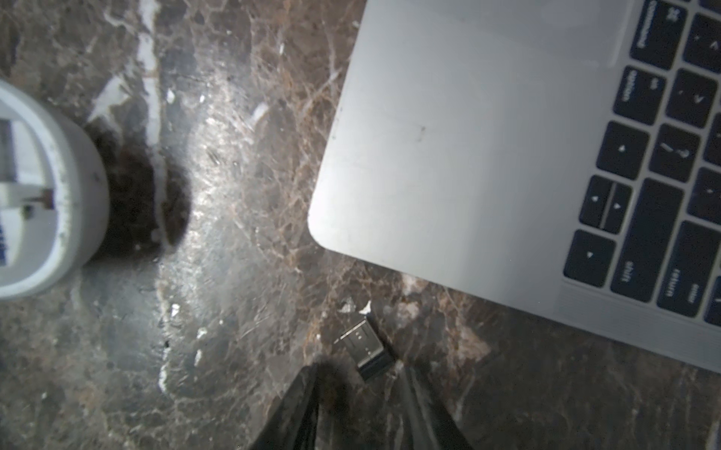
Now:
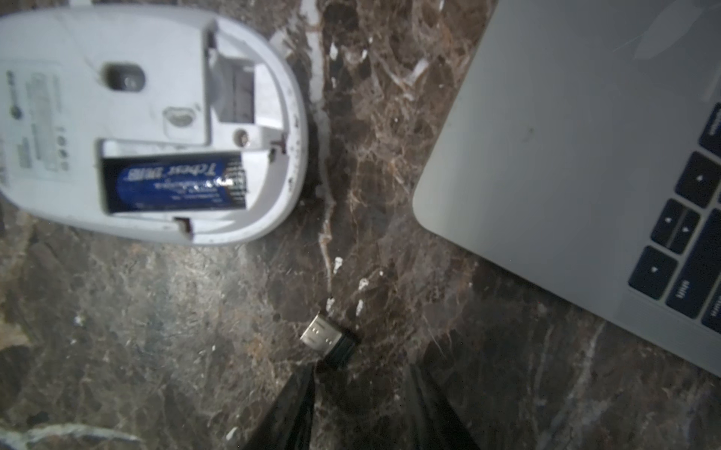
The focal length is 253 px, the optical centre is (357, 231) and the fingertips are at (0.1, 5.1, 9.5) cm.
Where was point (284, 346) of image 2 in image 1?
[118, 396]
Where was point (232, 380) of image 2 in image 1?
[63, 430]
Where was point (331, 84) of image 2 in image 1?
[168, 128]
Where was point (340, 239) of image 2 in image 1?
[177, 285]
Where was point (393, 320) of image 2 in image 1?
[234, 373]
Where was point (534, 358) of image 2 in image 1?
[392, 419]
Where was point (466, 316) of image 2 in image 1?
[314, 370]
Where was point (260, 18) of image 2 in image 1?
[96, 64]
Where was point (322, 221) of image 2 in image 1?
[158, 266]
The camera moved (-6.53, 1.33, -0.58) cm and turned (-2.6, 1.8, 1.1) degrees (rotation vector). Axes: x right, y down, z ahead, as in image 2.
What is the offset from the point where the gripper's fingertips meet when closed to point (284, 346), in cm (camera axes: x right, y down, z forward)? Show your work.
In image 1: (118, 396)
Lens distortion: small
With the camera's turn undone = (118, 396) rotated by (2.6, -1.8, -1.1) degrees = (113, 389)
Parallax in x = 113 - 284 = -171 px
Pixels from centre = 113 - 357 = -244 px
Depth = (focal length * move right - pixels from centre * move ahead) / parallax = (253 * (-6.53) - (-244) * (-0.58)) / (-171) = (-1652.09 - 141.52) / (-171) = -1793.61 / (-171) = 10.5 cm
Right of the camera ≈ -3.0 cm
Down from the camera ≈ 4.5 cm
From the fingertips = (right, down, depth) - fingertips = (-3.0, 4.5, 10.5) - (0.1, 5.1, 9.5) = (-3.1, -0.6, 1.0) cm
Is that point where the fingertips would close? maybe
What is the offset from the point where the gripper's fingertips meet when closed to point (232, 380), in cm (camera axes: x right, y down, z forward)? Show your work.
In image 1: (63, 430)
Lens distortion: small
With the camera's turn undone = (63, 430) rotated by (2.6, -1.8, -1.1) degrees = (58, 425)
Parallax in x = 58 - 232 = -174 px
Pixels from centre = 58 - 357 = -299 px
Depth = (focal length * move right - pixels from centre * move ahead) / parallax = (253 * (-6.53) - (-299) * (-0.58)) / (-174) = (-1652.09 - 173.42) / (-174) = -1825.51 / (-174) = 10.5 cm
Right of the camera ≈ -5.2 cm
Down from the camera ≈ 5.8 cm
From the fingertips = (right, down, depth) - fingertips = (-5.2, 5.8, 10.5) - (0.1, 5.1, 9.5) = (-5.3, 0.7, 1.0) cm
Is that point where the fingertips would close? no
